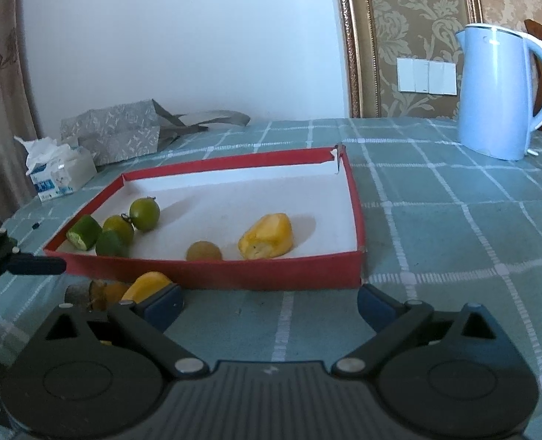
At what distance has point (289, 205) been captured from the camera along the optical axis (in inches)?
11.46

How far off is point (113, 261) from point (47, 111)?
116.2 centimetres

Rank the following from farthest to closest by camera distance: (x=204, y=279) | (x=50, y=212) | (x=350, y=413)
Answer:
1. (x=50, y=212)
2. (x=204, y=279)
3. (x=350, y=413)

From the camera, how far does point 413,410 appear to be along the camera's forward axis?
38 mm

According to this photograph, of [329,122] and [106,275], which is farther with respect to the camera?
[329,122]

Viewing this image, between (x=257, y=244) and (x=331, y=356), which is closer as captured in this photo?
(x=331, y=356)

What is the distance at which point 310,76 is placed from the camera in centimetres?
69.9

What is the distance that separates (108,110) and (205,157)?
27.8 cm

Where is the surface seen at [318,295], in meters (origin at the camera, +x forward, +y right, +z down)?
(0.189, 0.034, 0.054)

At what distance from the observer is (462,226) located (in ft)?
0.74

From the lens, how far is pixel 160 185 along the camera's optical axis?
376 millimetres

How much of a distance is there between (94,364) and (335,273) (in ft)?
0.52

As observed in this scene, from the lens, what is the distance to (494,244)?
19.3 centimetres

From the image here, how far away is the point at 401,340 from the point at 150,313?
0.280 ft

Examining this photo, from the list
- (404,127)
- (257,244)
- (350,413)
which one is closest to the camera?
(350,413)

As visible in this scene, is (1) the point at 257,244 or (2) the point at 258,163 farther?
(2) the point at 258,163

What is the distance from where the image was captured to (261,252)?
220 millimetres

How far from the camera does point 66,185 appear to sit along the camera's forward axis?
447 millimetres

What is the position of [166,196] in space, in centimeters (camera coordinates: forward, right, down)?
(35.5, -14.2, -3.2)

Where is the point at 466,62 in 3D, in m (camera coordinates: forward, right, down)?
(0.339, 0.351, -0.282)

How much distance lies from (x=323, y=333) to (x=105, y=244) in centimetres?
20.4

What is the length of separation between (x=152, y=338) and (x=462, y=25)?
0.87 m

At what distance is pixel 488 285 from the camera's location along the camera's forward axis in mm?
161
